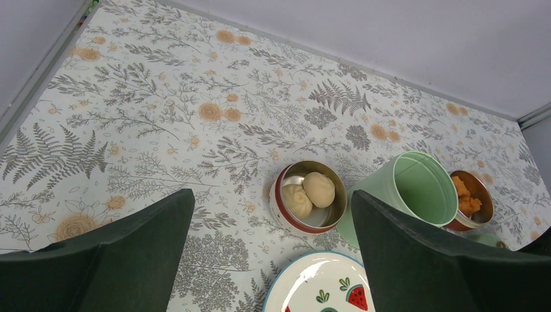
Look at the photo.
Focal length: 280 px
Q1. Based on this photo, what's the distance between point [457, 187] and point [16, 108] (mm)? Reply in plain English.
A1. The vector from point [457, 187] to point [16, 108] has a length of 754 mm.

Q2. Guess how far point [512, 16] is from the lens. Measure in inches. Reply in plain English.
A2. The distance from the camera to point [512, 16] is 22.6 in.

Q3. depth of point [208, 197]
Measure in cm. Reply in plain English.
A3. Along the camera's viewing axis, point [208, 197] is 42.3 cm out.

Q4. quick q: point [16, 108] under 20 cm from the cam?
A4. No.

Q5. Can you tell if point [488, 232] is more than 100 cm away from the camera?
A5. No.

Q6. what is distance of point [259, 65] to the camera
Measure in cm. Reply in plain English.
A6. From the lens, point [259, 65] is about 58.5 cm away.

